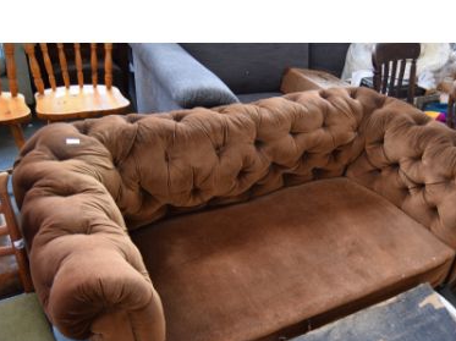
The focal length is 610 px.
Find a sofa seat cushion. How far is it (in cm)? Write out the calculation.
Location: (279, 264)
Opposite edges: (159, 291), (428, 230)
Size in the image = sqrt((428 - 159)^2 + (291 - 230)^2) = 276 px
Real size ≈ 106.0 cm
Depth = focal length * real size / size in the image = 610 * 106.0 / 276 = 234.3 cm
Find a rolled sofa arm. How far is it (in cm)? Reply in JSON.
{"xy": [84, 243], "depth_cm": 172.7}
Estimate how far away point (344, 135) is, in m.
2.666
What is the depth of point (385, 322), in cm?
220.8
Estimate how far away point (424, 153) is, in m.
2.542
